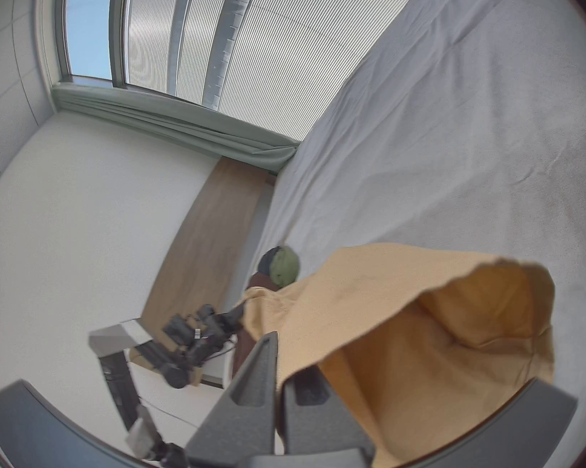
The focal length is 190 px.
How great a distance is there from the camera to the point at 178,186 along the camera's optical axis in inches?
44.77

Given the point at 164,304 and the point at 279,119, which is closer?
the point at 164,304

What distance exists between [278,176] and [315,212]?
0.953m

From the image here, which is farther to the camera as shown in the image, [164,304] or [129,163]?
[129,163]

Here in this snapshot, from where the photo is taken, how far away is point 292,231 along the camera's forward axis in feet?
2.128

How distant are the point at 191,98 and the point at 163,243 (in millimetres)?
1014

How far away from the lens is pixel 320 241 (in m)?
0.434

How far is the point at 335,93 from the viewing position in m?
0.921

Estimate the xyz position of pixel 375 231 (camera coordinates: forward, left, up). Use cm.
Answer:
(27.7, -12.8, 0.4)

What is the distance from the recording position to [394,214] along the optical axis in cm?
25.0

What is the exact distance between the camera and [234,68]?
843mm

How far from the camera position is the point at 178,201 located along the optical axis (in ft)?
3.584

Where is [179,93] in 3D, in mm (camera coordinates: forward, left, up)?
(973, 781, 998)

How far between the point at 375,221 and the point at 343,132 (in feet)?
1.320

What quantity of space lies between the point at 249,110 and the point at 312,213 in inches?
38.71

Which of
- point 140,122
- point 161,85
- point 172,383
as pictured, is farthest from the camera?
point 140,122

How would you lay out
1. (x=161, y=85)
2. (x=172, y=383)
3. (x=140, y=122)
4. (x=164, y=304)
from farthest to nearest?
(x=140, y=122), (x=161, y=85), (x=164, y=304), (x=172, y=383)

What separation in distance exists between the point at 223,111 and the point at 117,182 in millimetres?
906

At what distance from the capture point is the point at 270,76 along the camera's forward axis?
880mm

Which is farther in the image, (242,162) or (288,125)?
(242,162)

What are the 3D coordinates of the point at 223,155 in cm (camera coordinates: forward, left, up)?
(122.2, 49.4, 57.1)

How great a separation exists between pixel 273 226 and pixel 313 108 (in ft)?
2.555

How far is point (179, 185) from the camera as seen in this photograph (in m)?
1.146
